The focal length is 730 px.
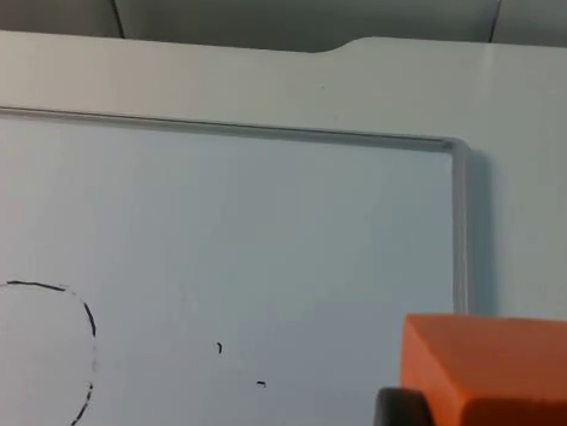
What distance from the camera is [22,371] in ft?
1.699

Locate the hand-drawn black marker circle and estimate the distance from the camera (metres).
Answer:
[0,367], 0.521 metres

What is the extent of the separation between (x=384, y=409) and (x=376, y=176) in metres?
0.517

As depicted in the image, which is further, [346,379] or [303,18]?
[303,18]

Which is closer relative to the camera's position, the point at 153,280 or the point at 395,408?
the point at 395,408

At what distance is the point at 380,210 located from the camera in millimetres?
594

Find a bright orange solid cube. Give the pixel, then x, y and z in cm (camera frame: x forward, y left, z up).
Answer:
[549,412], at (8.9, -3.3, -2.4)

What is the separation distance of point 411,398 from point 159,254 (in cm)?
47.9

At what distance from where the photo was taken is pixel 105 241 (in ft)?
1.913

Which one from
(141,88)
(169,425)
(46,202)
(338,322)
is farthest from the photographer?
(141,88)

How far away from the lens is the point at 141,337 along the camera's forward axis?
1.739 feet

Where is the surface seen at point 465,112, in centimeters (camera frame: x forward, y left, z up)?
(66.3, -16.3, 9.0)

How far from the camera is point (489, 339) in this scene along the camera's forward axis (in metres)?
0.118

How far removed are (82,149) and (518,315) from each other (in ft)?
1.266

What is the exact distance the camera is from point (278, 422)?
490 millimetres

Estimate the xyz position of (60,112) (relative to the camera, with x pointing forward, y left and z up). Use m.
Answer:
(0.671, 0.199, 0.089)

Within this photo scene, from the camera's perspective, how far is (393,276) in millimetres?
555

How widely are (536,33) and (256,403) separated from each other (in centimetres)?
46.9

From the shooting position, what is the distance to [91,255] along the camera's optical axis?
57.5 centimetres
